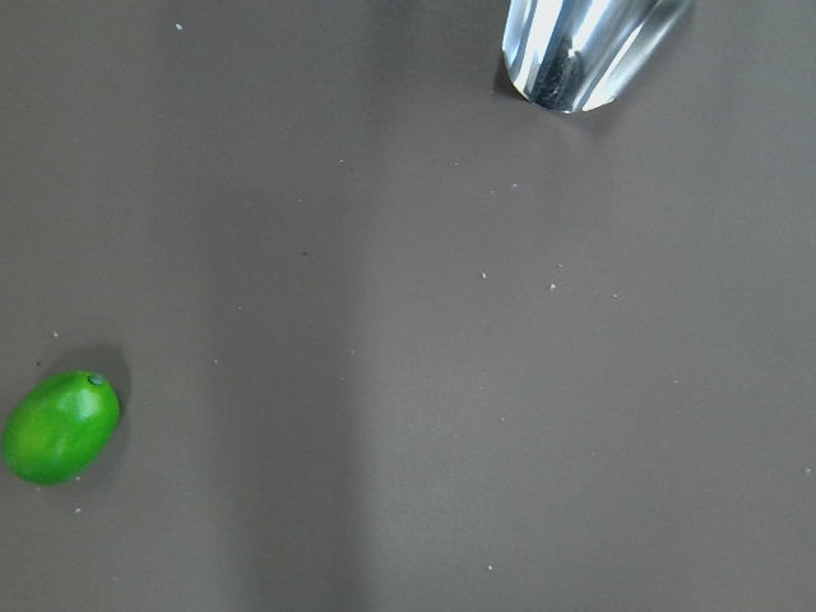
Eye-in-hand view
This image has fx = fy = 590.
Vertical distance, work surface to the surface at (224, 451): 0 cm.
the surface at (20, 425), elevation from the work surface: 5 cm.
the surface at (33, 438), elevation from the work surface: 5 cm.
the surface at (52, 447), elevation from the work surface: 5 cm.
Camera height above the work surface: 35 cm.
